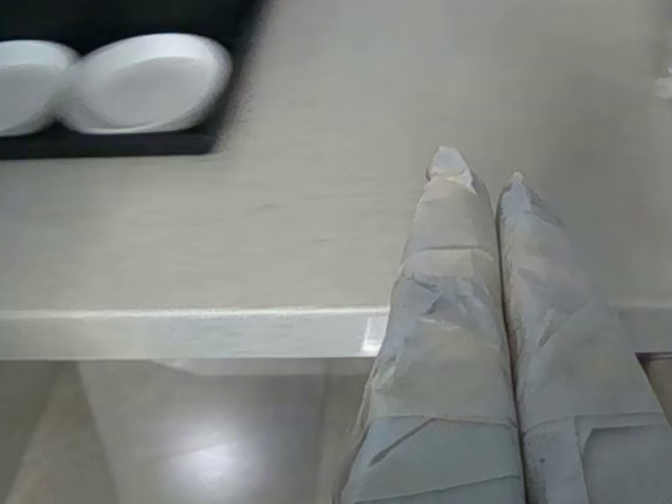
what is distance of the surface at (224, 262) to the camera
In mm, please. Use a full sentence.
In camera coordinates, the surface at (224, 262) has a depth of 403 millimetres.
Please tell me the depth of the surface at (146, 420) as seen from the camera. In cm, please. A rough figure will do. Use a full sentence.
Relative to the camera, the surface at (146, 420) sits at a depth of 134 centimetres.
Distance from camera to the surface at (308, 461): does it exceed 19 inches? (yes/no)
Yes
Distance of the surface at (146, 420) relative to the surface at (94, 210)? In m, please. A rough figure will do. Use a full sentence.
In the real scene, the surface at (94, 210) and the surface at (146, 420) are separated by 0.97 metres, point to point.
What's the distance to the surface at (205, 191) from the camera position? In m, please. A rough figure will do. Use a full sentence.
The surface at (205, 191) appears at a camera distance of 0.44 metres.
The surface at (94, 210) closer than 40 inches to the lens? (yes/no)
Yes
